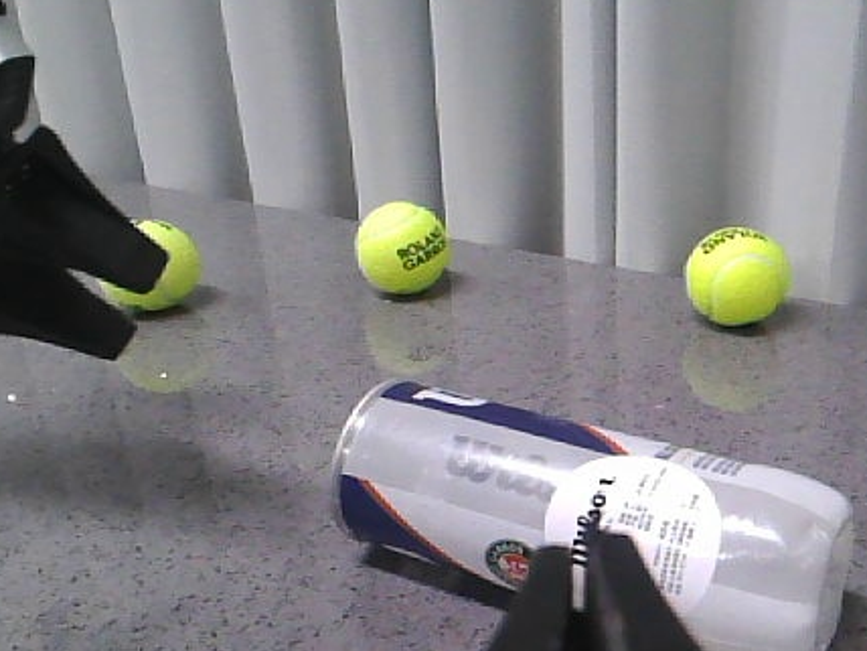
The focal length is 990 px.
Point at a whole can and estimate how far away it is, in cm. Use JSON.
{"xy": [466, 483], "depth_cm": 40.2}
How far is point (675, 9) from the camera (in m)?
0.695
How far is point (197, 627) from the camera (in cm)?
41.8
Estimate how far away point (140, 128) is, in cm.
102.2
